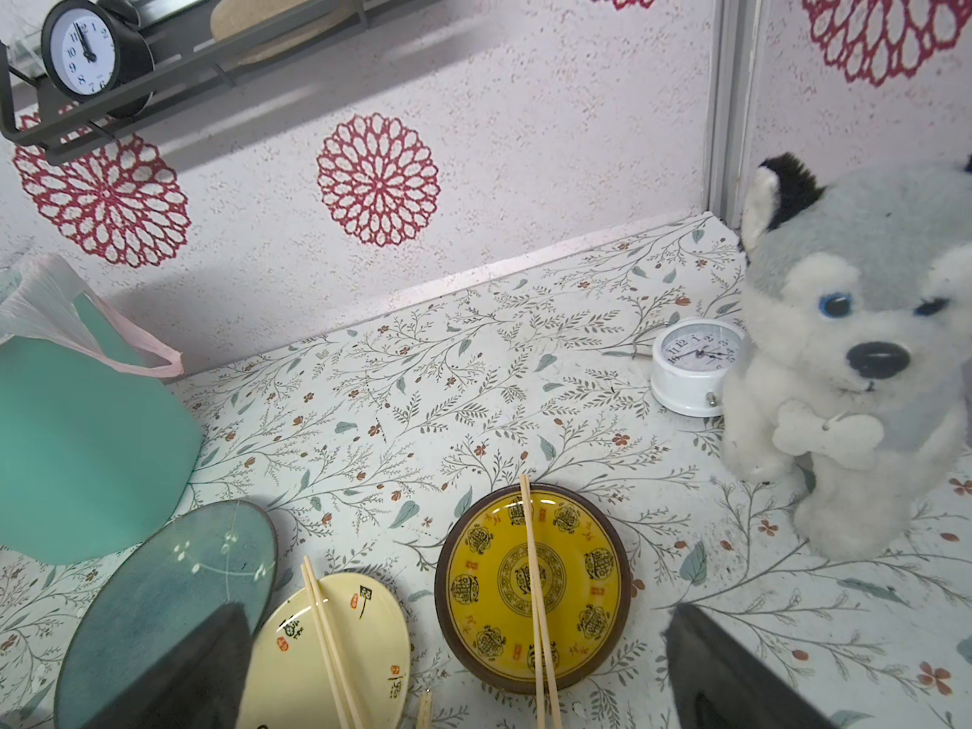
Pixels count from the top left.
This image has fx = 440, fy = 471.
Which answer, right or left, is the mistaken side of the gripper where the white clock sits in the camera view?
left
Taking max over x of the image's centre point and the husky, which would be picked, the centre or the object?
the object
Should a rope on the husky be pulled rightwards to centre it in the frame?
no
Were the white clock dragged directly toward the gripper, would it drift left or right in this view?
left
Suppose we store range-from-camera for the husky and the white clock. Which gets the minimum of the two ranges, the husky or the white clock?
the husky
